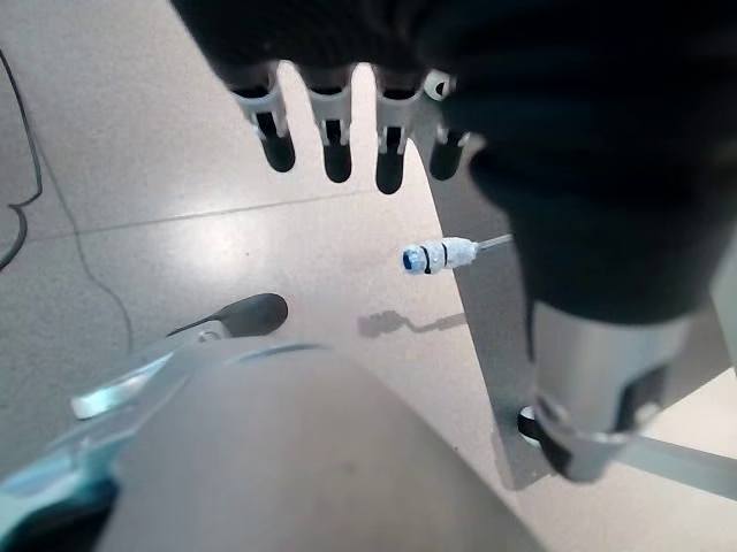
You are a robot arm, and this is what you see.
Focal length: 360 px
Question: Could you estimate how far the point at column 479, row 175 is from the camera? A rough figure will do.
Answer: about 73 mm

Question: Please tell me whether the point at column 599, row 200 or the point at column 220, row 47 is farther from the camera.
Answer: the point at column 220, row 47

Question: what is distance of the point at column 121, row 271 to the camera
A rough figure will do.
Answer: about 561 mm

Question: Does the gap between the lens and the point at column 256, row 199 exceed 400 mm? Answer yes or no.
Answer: yes

